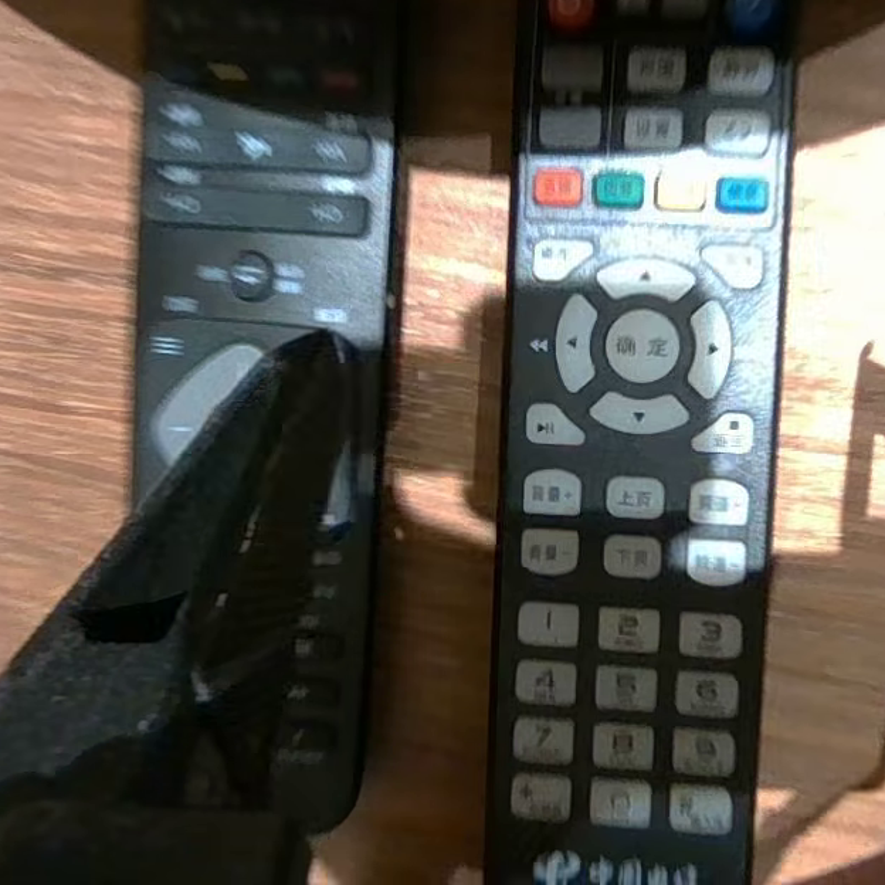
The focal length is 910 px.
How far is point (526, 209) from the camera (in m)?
0.15
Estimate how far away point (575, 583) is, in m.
0.15
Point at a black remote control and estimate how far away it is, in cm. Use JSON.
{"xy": [651, 64], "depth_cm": 15.0}
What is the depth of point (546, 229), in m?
0.15
